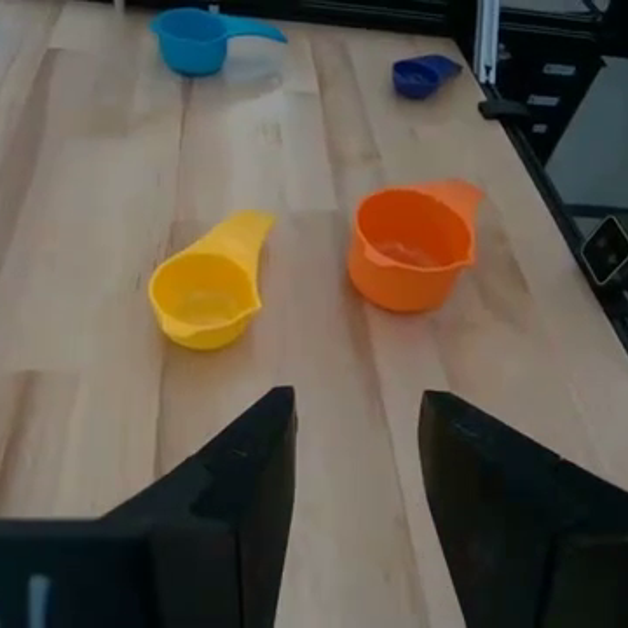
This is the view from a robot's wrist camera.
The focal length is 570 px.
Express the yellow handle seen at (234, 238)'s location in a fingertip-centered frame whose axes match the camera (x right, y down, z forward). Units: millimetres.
(-65, -74, 278)
